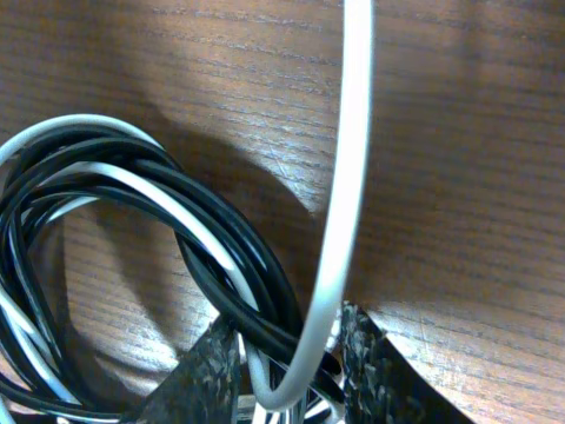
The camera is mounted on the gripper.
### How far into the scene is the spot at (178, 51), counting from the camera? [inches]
3.9 in.

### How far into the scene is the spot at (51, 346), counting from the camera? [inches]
4.7 in.

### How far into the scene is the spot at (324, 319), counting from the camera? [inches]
3.5 in.

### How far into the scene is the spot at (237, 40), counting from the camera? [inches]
3.8 in.

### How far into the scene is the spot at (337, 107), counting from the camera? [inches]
3.7 in.

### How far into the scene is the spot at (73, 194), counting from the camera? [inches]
4.0 in.

